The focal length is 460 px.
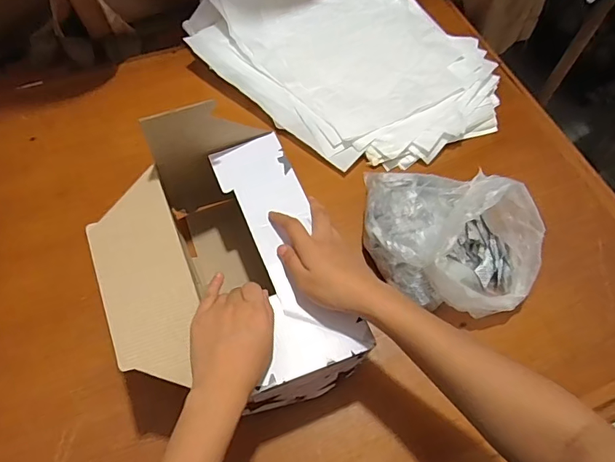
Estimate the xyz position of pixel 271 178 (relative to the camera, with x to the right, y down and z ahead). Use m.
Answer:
(-0.041, -0.061, 0.536)

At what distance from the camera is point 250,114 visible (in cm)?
71.4

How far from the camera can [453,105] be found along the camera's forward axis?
0.70 metres

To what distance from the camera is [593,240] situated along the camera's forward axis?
61.8 centimetres

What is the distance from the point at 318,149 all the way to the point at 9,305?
45.5cm

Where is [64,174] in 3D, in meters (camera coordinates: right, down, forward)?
(-0.348, -0.081, 0.659)

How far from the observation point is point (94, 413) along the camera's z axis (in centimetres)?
52.7

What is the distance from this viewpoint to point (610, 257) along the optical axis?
603 mm

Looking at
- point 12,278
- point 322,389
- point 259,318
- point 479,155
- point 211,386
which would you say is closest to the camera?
point 211,386

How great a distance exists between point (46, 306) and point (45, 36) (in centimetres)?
49.2

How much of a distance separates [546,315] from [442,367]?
268 mm

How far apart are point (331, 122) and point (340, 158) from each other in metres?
0.06

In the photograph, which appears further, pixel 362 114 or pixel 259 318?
pixel 362 114

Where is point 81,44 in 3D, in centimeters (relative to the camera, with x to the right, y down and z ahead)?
(-39.6, -32.6, 80.6)

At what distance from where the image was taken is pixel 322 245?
458 mm

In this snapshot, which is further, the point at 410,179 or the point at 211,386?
the point at 410,179

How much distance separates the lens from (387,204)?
0.58 m

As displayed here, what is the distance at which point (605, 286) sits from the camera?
23.24 inches

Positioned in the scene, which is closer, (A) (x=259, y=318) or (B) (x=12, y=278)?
(A) (x=259, y=318)

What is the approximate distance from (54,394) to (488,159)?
66.4cm

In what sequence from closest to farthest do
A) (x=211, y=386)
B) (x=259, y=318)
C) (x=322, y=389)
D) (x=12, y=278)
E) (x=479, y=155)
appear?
(x=211, y=386) → (x=259, y=318) → (x=322, y=389) → (x=12, y=278) → (x=479, y=155)

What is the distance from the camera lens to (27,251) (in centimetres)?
60.5

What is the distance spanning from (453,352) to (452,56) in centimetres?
54.1
